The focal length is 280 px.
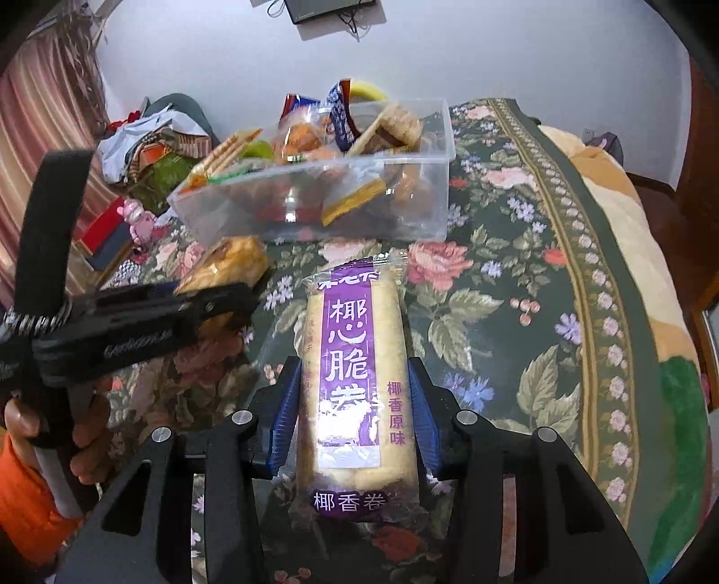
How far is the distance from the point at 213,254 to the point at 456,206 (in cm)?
19.5

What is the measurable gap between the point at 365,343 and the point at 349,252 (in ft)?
0.347

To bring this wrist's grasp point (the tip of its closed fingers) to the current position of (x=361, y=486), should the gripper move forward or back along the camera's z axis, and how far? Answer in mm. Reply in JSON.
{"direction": "back", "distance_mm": 53}

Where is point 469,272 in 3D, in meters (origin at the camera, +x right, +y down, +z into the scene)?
(0.073, -0.016, 0.161)

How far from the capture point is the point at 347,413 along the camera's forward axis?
93 mm

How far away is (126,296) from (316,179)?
6.11 inches

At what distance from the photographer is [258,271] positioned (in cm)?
19.2

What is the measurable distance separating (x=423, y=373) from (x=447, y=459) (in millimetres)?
40

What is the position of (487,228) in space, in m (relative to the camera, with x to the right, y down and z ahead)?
(0.101, -0.052, 0.186)

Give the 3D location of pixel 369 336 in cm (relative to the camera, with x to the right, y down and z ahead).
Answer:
(0.7, 1.5, 11.0)

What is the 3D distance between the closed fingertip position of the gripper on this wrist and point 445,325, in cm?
5.6

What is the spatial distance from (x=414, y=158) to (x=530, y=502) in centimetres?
16.6

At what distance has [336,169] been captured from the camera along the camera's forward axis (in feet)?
0.536

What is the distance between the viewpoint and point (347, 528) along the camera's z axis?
0.296 feet

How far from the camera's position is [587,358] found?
0.105 meters

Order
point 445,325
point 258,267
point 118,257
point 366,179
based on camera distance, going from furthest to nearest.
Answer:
point 118,257 > point 258,267 > point 366,179 > point 445,325

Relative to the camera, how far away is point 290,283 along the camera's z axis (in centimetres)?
19.2

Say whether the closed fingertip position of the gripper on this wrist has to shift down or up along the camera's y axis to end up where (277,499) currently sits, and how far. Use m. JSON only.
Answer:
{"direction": "down", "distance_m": 0.062}

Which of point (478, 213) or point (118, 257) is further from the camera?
point (118, 257)

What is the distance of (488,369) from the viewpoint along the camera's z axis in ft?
0.404

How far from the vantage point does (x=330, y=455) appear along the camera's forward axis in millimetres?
85

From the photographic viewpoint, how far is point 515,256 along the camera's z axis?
0.160 metres

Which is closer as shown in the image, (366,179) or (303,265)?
(366,179)

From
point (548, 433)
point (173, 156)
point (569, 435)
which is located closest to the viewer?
point (548, 433)

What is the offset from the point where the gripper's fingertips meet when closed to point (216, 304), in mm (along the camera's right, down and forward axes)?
(-78, -33, 16)

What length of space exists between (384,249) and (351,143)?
13.5 centimetres
